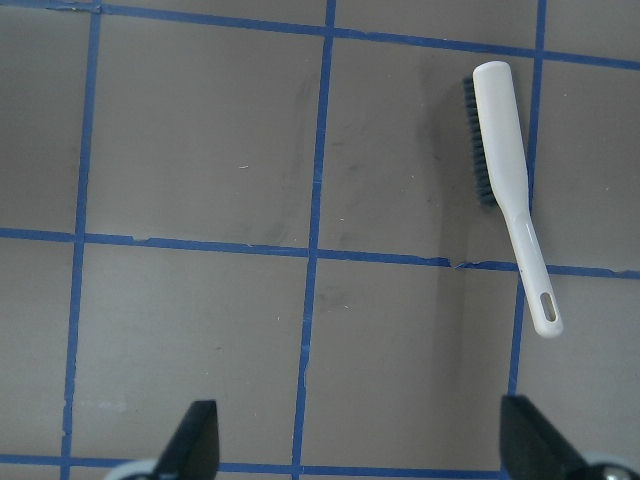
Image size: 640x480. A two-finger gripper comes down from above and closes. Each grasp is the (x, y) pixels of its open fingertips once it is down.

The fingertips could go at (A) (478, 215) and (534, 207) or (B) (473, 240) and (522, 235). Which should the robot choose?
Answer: A

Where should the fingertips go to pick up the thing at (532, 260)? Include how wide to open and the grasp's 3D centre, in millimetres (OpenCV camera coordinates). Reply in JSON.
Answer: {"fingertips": [[469, 202], [535, 193]], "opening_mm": 73, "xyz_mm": [191, -46, 489]}

